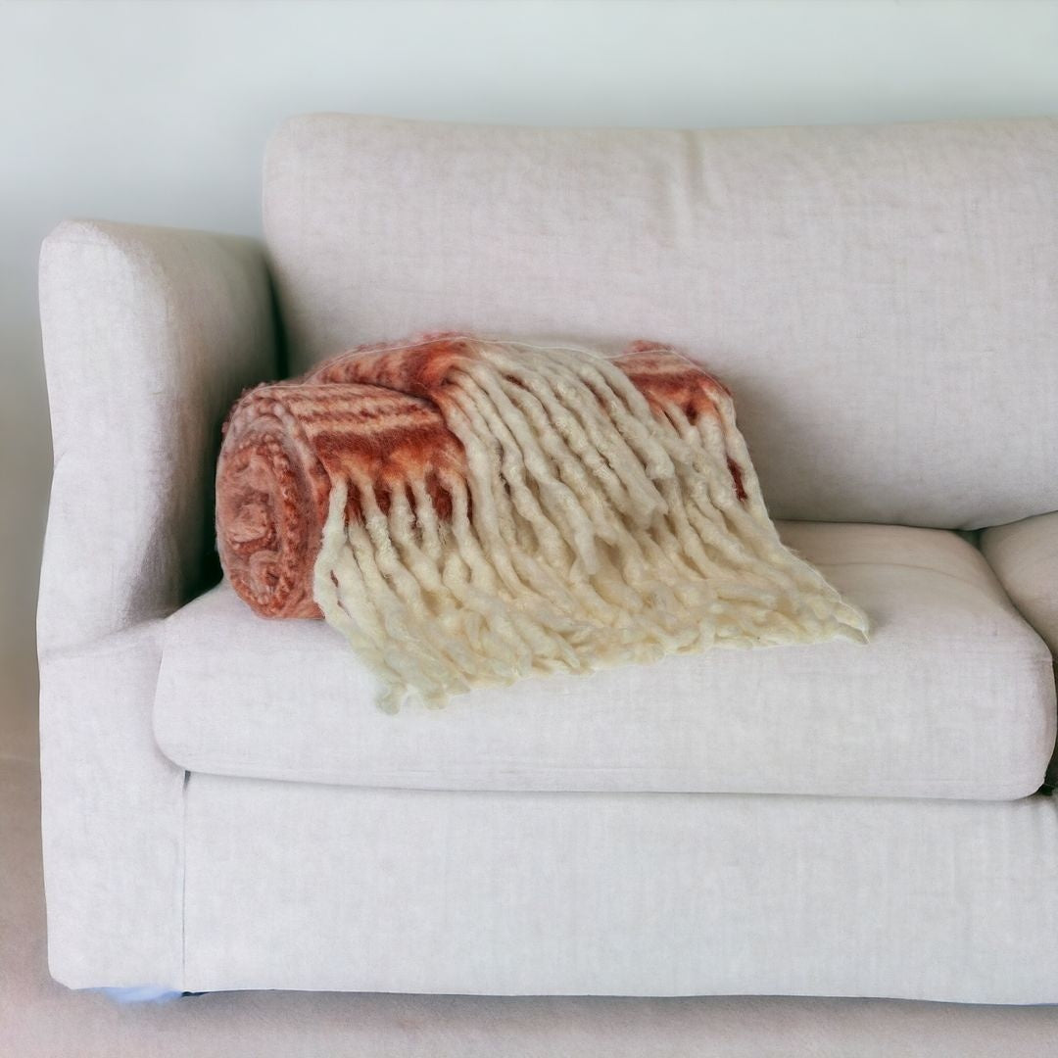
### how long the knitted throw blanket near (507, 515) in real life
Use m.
0.55 metres

